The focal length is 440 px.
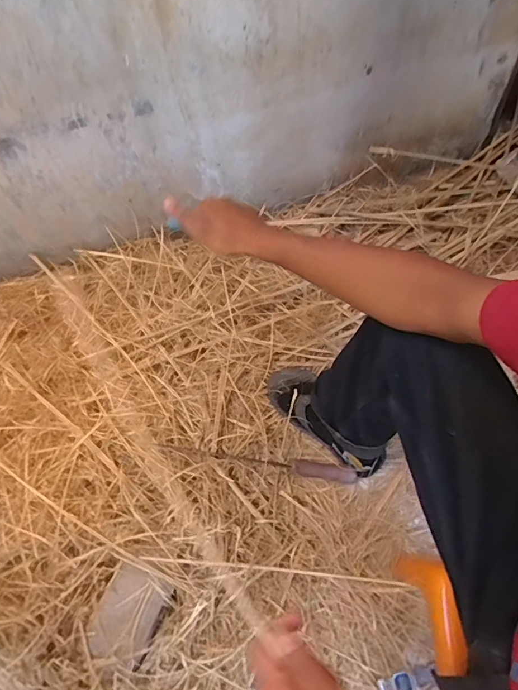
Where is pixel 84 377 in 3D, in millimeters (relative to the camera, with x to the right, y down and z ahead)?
(-361, 66, 910)

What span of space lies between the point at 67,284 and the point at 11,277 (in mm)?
182

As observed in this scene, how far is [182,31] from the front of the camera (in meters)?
0.811

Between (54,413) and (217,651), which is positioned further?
(54,413)

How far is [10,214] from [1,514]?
0.630 m

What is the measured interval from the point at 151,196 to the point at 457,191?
2.554 ft

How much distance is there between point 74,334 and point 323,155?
75.2 centimetres

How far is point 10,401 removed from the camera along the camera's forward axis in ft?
2.893

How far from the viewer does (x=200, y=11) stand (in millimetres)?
790

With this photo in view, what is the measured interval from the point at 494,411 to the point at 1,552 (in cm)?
83.4

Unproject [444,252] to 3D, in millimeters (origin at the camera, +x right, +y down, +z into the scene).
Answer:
(445, -222, 1061)

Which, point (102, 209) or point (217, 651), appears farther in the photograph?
point (102, 209)

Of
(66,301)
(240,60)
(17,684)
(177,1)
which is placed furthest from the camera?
(66,301)

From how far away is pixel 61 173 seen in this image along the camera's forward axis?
3.105ft

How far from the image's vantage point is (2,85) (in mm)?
778

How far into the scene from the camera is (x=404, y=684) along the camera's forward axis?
685 mm

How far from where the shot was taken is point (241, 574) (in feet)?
2.446

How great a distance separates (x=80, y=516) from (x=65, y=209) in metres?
0.675

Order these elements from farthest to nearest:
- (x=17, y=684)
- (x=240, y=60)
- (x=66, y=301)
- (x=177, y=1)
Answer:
(x=66, y=301) → (x=240, y=60) → (x=177, y=1) → (x=17, y=684)

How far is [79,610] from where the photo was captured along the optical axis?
75.2 cm

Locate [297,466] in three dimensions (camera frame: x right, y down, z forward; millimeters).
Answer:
(75, 236, 859)

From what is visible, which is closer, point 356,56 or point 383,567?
point 383,567

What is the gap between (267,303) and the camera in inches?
40.09
